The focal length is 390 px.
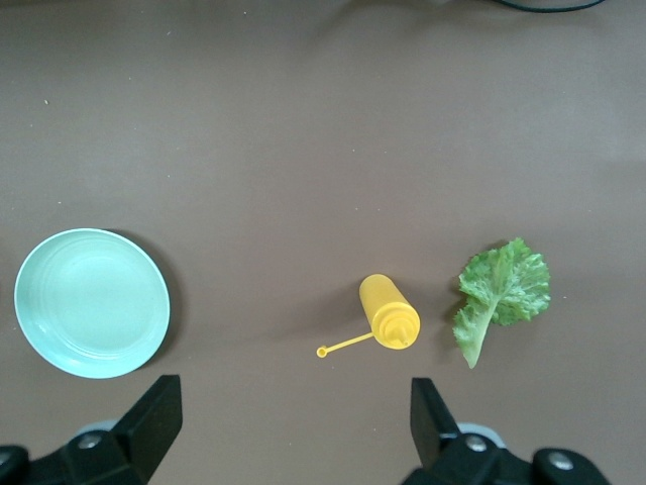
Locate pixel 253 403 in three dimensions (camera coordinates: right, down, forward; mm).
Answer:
(-100, 222, 543)

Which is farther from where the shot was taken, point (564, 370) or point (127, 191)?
point (564, 370)

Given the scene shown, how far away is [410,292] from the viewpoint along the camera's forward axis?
0.525 metres

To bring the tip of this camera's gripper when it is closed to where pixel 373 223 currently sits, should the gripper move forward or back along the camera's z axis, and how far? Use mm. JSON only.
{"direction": "forward", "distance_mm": 349}

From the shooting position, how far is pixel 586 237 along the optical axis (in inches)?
20.32

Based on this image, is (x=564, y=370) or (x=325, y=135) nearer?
(x=325, y=135)

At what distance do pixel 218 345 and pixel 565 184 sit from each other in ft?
1.671

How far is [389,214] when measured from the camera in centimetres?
51.1

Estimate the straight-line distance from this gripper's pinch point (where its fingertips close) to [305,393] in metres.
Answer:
0.406

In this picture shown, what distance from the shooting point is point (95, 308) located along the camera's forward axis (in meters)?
0.521

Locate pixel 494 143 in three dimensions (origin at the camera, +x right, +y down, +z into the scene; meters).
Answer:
(0.217, -0.129, 0.500)

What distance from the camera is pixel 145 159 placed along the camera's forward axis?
0.501m

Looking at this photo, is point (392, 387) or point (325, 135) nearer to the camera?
point (325, 135)

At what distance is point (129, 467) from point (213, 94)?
478 millimetres

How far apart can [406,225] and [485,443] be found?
0.422 metres

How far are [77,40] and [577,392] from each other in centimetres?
81.2

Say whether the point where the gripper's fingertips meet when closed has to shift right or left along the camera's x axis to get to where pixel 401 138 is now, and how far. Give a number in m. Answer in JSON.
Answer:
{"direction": "right", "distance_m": 0.108}

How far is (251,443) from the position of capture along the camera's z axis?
55.1 centimetres

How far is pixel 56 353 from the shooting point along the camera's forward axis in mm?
522

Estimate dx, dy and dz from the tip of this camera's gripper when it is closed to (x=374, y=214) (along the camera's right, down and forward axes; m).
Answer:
(0.076, -0.099, 0.347)

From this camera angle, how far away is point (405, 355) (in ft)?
1.758

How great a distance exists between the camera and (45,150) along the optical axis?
499mm

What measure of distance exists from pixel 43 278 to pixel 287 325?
1.073 feet

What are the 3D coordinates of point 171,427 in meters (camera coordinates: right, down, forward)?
(-0.056, 0.067, 0.141)

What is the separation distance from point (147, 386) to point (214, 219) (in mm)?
253
